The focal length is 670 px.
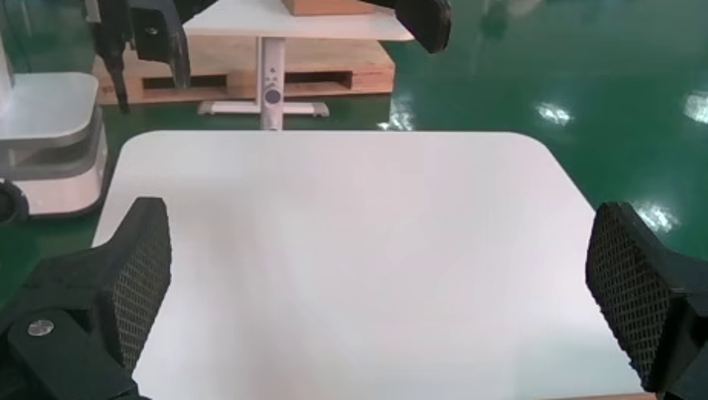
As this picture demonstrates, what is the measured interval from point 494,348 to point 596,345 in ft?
0.31

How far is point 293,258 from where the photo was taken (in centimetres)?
72.8

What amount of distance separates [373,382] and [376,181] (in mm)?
317

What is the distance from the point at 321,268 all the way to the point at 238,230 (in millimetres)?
117

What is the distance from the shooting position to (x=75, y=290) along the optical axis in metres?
0.11

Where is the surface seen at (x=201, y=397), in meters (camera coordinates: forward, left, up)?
(0.575, 0.131, -0.169)

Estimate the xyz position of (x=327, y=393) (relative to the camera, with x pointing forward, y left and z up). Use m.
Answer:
(0.579, 0.024, -0.166)

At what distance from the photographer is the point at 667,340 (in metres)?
0.12

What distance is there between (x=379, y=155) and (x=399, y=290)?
26.2 centimetres

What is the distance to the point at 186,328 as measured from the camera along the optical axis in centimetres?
63.9

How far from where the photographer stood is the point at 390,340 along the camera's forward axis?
0.63 meters

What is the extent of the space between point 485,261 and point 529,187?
0.16m

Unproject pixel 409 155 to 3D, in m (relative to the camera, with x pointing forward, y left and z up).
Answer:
(0.898, -0.074, 0.060)

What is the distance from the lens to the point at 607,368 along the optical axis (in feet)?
1.97

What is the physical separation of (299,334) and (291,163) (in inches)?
12.12

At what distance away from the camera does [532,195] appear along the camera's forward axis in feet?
2.70

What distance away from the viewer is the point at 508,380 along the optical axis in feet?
1.94

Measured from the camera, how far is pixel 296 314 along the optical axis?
0.66m
